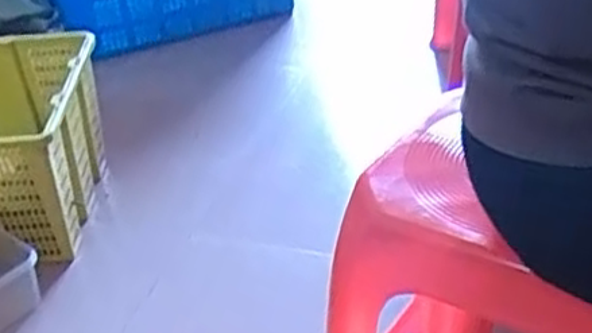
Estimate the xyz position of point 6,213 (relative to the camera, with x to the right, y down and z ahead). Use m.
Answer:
(-0.432, 0.073, 1.375)

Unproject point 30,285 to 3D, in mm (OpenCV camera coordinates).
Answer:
(-386, 176, 1329)

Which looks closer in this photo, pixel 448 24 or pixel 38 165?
pixel 38 165

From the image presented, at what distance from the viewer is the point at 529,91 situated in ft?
1.744

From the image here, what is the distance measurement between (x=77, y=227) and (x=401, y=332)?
1.890 feet

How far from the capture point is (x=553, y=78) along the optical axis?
50.9cm

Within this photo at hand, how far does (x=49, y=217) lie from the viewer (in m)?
1.379

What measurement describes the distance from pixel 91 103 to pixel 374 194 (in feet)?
2.914

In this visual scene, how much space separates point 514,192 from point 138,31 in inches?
61.22

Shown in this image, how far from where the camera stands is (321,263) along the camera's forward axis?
140.1cm

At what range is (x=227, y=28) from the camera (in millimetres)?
2001

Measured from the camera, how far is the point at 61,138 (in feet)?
4.496

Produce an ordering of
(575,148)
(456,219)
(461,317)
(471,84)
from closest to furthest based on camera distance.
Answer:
(575,148), (471,84), (456,219), (461,317)

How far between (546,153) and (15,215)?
102.2 centimetres

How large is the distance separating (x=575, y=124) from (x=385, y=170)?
276 millimetres

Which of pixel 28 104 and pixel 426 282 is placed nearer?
pixel 426 282

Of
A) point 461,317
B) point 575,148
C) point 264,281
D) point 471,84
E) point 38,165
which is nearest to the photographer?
point 575,148

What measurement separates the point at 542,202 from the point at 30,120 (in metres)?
1.178

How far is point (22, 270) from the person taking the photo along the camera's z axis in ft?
4.376

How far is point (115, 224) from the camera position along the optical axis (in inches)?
63.48

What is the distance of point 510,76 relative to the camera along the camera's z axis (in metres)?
0.544

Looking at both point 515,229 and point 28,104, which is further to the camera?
point 28,104

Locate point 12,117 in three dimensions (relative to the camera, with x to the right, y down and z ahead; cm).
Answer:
(-48.1, -8.0, 157.9)
